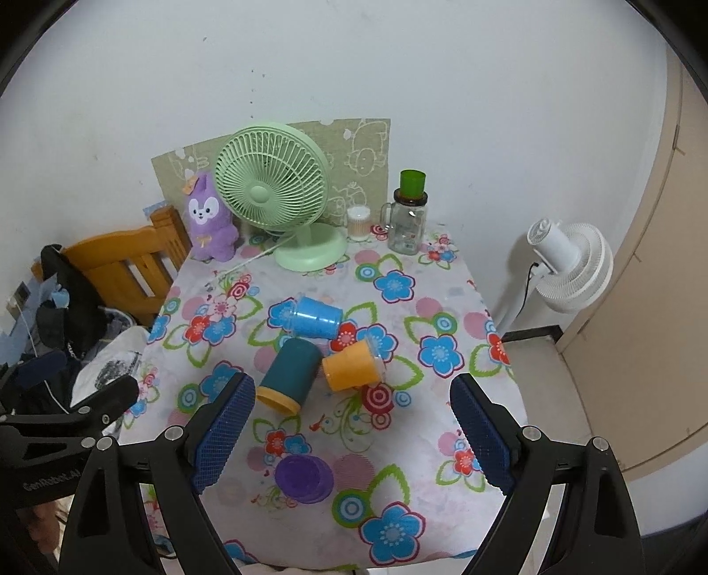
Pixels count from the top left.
camera-to-light blue cup located at 317,316 distance	43.1cm.
distance the light blue cup located at 317,316 to the orange cup located at 352,365	10.5cm.
closer to camera (the orange cup located at 352,365 vs point 168,451)	Point 168,451.
straight-line distance point 168,451 to point 204,203	62.6cm.
